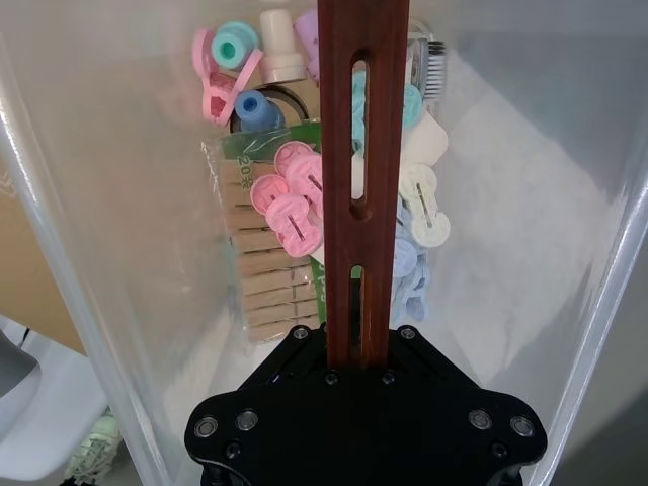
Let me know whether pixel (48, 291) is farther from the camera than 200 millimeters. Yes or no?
yes
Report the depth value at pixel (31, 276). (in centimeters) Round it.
roughly 42 centimeters
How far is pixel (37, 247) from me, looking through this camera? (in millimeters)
roughly 409 millimeters
